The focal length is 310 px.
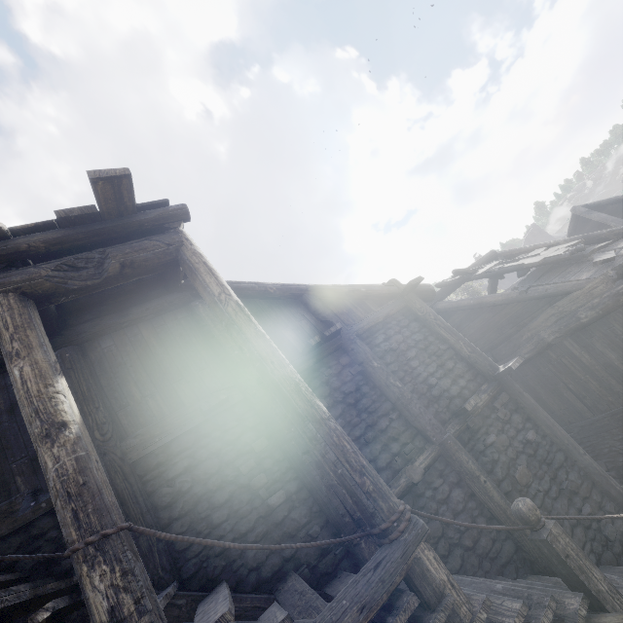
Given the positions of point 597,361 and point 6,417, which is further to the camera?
point 597,361

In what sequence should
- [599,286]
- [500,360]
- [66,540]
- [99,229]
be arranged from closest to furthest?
1. [66,540]
2. [99,229]
3. [599,286]
4. [500,360]

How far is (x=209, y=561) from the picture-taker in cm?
443

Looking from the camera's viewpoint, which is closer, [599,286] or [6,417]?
[6,417]

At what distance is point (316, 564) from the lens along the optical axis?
4.69 metres

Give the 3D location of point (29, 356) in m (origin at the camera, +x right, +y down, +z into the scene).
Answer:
(-3.08, 0.49, 3.41)

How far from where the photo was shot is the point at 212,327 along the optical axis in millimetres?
6512

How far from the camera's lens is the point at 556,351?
29.6 feet

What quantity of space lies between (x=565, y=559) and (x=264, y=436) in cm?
426

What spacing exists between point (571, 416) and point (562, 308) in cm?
337

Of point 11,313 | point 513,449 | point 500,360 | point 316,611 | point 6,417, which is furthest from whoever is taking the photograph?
point 500,360

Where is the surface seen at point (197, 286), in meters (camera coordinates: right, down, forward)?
(-1.71, -0.37, 4.65)

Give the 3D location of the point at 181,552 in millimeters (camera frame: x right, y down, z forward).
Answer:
(-1845, 3420, 4422)

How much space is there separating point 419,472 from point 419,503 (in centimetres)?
49

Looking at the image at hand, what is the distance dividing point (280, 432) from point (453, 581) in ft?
10.6

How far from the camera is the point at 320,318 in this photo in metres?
7.35

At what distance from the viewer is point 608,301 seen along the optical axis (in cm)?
756

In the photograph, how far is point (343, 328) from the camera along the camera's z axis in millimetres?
7219

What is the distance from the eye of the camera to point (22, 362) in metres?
3.34

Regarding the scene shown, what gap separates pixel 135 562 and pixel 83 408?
328 cm

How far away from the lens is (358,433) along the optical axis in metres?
6.00

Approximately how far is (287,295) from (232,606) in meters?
5.62

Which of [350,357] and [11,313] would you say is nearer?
[11,313]
